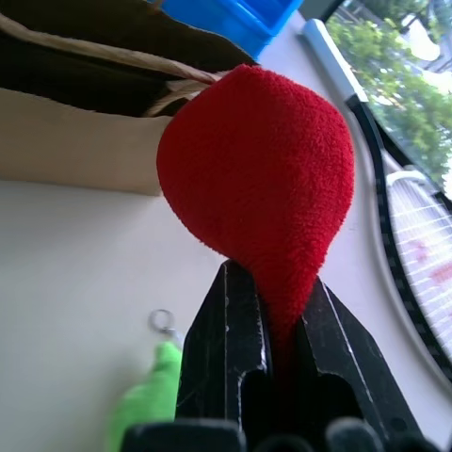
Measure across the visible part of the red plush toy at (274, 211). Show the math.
Actual size ≈ 3.6 cm
Endpoints: (215, 249), (353, 161)
Size in pixels = √((353 - 215)² + (249 - 161)²) = 164 px
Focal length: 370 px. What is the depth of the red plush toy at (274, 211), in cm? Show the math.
Depth = focal length · actual size / size in pixels = 370 · 3.6 / 164 = 8.1 cm
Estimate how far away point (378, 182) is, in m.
0.469
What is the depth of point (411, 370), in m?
0.360
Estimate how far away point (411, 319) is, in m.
0.377
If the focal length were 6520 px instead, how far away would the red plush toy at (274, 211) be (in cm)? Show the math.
Depth = focal length · actual size / size in pixels = 6520 · 3.6 / 164 = 143.1 cm
